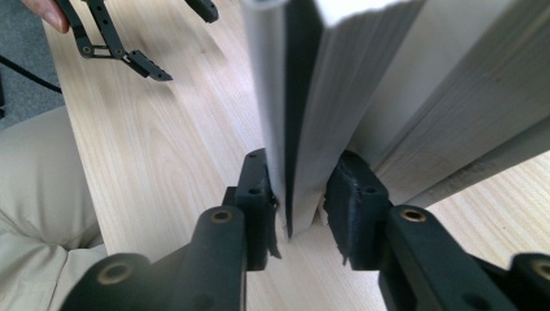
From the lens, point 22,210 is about 12.9 inches away.
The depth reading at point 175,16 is 12.7 inches.
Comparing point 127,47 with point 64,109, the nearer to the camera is point 127,47.
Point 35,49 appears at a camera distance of 47.5 inches.
